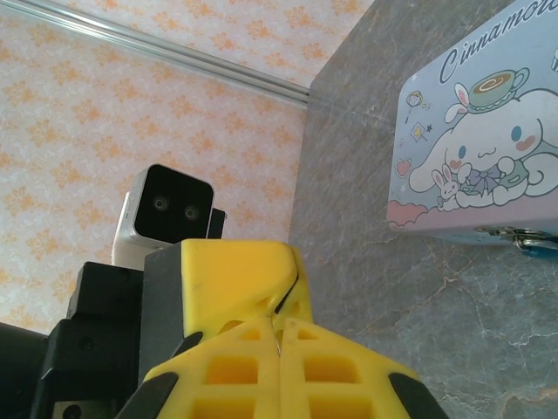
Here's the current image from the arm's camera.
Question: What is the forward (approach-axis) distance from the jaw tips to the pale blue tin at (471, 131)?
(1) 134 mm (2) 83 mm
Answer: 1

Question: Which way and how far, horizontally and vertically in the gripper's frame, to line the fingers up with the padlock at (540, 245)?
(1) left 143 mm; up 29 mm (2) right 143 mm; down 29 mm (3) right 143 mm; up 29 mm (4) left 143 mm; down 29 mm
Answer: 2

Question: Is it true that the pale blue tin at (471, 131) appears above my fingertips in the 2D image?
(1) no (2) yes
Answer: 2

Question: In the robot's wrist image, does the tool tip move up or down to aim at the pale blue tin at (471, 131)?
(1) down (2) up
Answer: 2

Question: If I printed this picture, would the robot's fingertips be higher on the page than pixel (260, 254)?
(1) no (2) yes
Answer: 1

